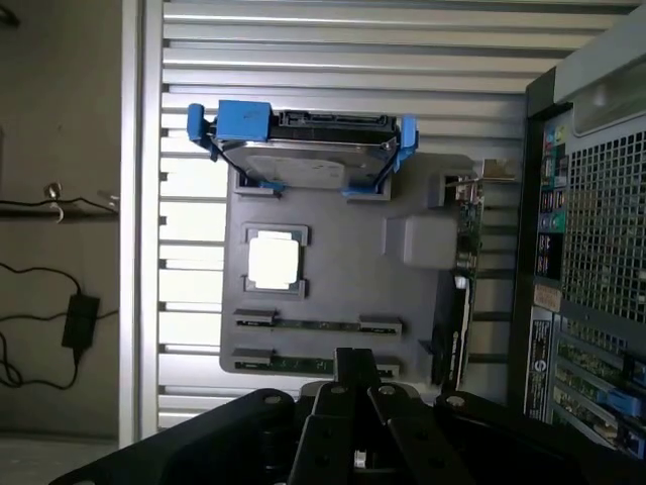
the surface at (267, 382) depth: 368 millimetres
the surface at (609, 424) z-depth: 268 millimetres
distance from camera to the surface at (383, 79): 357 millimetres
